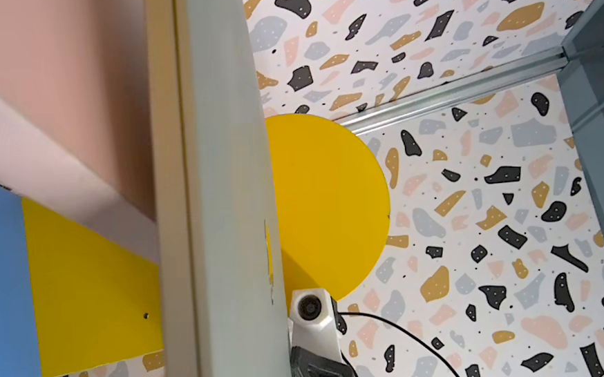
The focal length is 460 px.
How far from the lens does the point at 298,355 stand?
11.28 inches

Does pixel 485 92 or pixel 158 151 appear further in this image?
pixel 485 92

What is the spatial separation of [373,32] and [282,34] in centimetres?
12.7

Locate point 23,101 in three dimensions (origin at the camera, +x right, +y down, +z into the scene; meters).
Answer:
(-0.035, -0.010, 0.054)

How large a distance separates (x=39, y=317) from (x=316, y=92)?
47.7 cm

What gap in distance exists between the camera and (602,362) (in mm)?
762

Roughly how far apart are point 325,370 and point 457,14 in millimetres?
504

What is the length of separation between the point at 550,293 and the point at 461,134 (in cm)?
26.8

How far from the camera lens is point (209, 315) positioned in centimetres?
6.4

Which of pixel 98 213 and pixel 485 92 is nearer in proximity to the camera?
pixel 98 213

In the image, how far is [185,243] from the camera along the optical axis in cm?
6.4

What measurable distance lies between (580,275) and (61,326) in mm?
754

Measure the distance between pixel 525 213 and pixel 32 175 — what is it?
0.837 meters

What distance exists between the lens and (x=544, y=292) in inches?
30.95

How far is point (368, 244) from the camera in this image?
0.457 meters

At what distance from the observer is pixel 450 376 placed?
764mm

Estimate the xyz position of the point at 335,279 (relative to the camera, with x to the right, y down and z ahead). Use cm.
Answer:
(2.8, 8.3, 44.6)

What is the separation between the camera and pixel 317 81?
690mm

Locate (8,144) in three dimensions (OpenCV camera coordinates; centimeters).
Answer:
(-3.9, -0.6, 5.7)

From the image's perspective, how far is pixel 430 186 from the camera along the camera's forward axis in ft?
2.697
